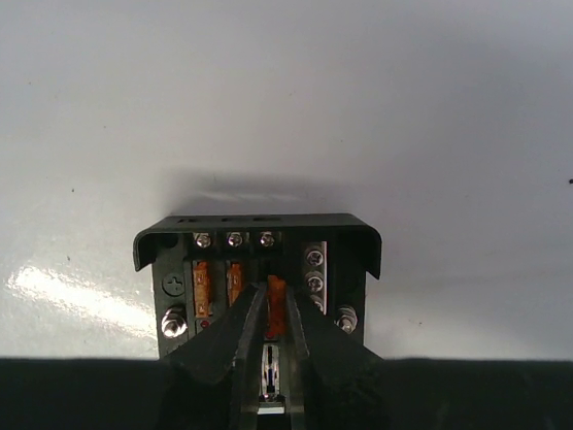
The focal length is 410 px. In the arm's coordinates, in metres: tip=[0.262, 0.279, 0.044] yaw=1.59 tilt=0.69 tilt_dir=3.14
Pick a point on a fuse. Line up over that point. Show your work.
Fuse: pixel (200, 272)
Going straight down, the gripper lands at: (266, 293)
Offset right in the image ≈ -0.025 m
Offset up in the image ≈ 0.006 m
Image right, in the arm's axes = (cos(yaw), sin(yaw)) = (cos(1.59), sin(1.59)) = (-0.019, 1.000)
Image up, in the arm's axes = (-sin(yaw), cos(yaw)) = (-1.000, -0.019)
Move = offset right × image right + offset up × image up = -0.025 × (-0.019, 1.000) + 0.006 × (-1.000, -0.019) = (-0.006, -0.025) m
Goal = tip + move = (0.262, 0.279) + (-0.006, -0.025) = (0.256, 0.254) m
Distance to move = √((-0.006)² + (-0.025)²) = 0.026 m
Lined up already (within 0.02 m)? 0.026 ≥ 0.02, so no
